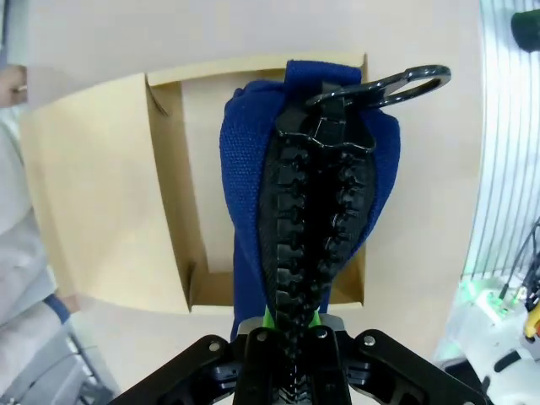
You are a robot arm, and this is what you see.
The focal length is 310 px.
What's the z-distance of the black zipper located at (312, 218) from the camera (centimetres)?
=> 10 centimetres
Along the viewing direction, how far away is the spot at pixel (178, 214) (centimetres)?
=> 30 centimetres
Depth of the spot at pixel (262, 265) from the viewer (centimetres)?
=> 10 centimetres
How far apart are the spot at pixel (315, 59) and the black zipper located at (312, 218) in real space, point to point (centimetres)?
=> 17 centimetres
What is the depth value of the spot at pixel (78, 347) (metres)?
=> 1.61 metres
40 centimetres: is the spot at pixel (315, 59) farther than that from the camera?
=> nope
